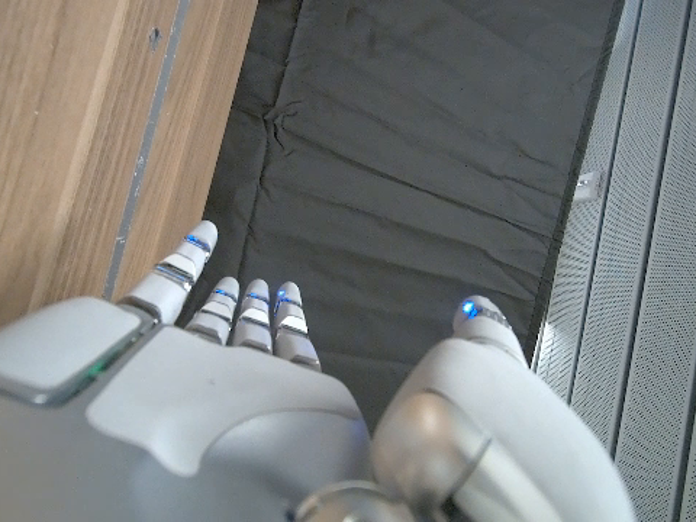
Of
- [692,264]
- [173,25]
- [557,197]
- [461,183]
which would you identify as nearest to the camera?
[173,25]

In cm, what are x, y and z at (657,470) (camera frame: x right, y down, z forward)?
(99.1, 63.0, 114.5)

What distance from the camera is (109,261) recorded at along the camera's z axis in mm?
234

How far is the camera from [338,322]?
0.68m

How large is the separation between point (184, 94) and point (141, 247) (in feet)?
0.48

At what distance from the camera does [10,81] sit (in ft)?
0.39

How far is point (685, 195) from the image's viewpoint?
131.1cm

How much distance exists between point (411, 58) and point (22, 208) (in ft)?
2.58

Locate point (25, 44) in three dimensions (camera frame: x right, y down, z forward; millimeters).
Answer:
(-135, -84, 122)

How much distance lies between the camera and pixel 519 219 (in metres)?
0.84

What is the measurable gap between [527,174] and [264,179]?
0.65m

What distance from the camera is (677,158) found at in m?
1.37

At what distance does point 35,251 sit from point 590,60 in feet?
3.77

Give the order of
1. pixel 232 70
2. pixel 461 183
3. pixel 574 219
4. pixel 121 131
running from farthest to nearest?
pixel 574 219 → pixel 461 183 → pixel 232 70 → pixel 121 131

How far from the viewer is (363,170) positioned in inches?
27.65

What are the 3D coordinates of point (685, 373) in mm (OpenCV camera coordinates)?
(1080, 339, 1162)

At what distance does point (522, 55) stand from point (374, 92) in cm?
40.0

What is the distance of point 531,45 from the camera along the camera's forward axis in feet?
2.77

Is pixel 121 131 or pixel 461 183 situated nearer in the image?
pixel 121 131

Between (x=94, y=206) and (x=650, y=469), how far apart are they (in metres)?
1.65

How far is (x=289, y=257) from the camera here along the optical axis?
0.64 metres

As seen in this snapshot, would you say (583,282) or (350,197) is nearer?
(350,197)

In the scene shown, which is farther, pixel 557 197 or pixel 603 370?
pixel 603 370
